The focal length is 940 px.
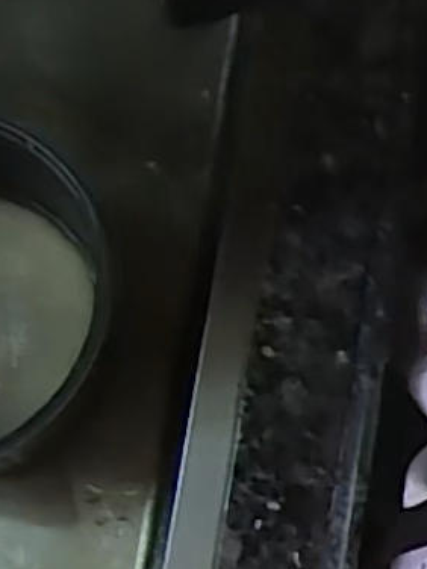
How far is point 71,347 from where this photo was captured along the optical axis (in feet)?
2.170

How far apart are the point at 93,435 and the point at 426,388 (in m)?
0.278

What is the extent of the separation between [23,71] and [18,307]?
0.202 meters

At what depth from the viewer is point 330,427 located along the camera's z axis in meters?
0.484

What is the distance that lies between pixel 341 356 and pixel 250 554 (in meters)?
0.112

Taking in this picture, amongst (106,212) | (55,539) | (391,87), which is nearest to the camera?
(391,87)

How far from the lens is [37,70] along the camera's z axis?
2.462 feet

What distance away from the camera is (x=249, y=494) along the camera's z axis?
474 millimetres

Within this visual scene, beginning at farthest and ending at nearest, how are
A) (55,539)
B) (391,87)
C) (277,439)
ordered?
(55,539)
(391,87)
(277,439)

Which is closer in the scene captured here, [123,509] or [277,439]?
[277,439]

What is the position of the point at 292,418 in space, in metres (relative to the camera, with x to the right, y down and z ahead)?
(0.041, 0.069, 0.485)

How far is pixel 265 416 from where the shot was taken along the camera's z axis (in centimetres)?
48.5

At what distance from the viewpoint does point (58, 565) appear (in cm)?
64.6

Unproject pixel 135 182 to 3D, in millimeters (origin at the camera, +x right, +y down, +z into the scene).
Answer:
(-60, -78, 730)

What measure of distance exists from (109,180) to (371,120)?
0.833 feet

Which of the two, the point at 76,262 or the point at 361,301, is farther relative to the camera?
the point at 76,262

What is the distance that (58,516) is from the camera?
2.159 feet

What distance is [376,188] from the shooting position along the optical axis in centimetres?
51.3

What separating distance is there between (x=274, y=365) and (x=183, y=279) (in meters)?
0.256

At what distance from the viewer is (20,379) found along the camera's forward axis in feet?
2.132

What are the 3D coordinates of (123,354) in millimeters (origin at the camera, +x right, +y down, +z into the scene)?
(-69, 54, 717)

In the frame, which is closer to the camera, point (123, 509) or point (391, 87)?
point (391, 87)

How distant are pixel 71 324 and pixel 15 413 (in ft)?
0.247
